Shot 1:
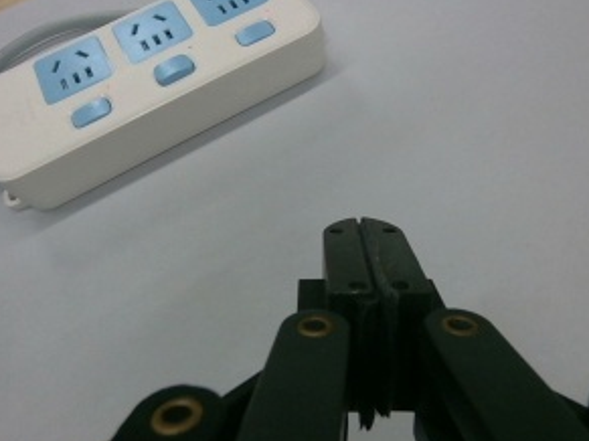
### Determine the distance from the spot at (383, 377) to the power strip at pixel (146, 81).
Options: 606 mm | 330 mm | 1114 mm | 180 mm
180 mm

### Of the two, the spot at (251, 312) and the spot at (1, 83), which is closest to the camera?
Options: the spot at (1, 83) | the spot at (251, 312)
the spot at (251, 312)

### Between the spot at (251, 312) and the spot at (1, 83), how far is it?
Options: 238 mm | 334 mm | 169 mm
169 mm

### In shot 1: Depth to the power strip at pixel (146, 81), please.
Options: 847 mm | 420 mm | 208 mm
208 mm

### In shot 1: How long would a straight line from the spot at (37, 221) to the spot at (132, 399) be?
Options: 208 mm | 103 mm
103 mm

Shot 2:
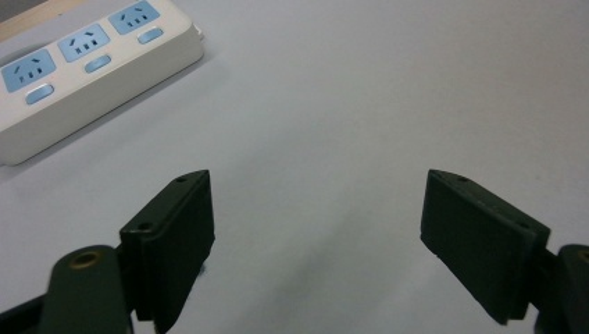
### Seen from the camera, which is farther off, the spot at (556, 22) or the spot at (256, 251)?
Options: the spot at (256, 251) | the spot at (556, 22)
the spot at (556, 22)

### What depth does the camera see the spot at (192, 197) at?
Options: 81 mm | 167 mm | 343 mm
81 mm

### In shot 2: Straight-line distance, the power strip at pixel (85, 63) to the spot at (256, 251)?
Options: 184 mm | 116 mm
184 mm

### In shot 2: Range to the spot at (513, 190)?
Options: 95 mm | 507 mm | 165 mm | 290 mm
165 mm

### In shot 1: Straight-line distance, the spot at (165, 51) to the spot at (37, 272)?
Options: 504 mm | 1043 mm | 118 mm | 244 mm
118 mm

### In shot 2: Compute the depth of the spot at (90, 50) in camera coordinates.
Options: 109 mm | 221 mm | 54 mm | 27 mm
221 mm

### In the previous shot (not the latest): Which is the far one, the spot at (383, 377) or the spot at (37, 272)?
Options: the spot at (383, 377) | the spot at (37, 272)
the spot at (37, 272)

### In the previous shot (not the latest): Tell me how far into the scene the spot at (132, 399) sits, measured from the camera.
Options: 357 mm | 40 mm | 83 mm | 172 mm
172 mm

